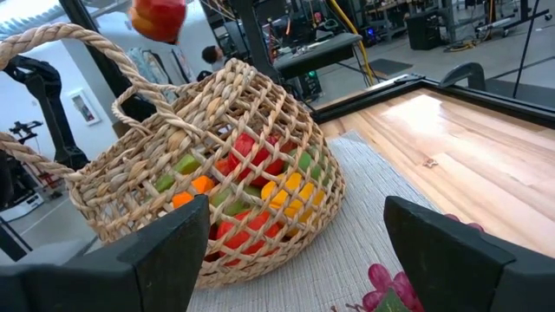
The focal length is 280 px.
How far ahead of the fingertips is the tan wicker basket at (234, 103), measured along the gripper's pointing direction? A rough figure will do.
~0.18 metres
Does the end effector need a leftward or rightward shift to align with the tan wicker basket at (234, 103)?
left
